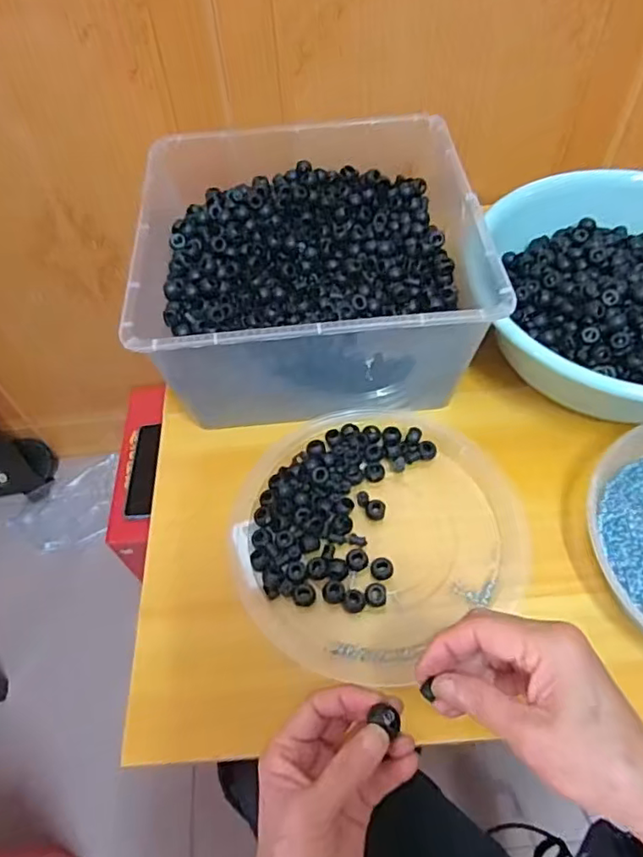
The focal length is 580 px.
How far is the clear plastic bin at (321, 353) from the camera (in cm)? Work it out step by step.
Endpoints: (124, 299), (515, 299)
Physical size ≈ 38.2 cm
Size in pixels = 515 - 124 = 391 px
Depth = focal length · physical size / size in pixels = 580 · 38.2 / 391 = 56.7 cm
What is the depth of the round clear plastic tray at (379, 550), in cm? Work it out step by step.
Endpoints: (232, 550), (530, 550)
Physical size ≈ 25.2 cm
Size in pixels = 530 - 232 = 298 px
Depth = focal length · physical size / size in pixels = 580 · 25.2 / 298 = 49.0 cm
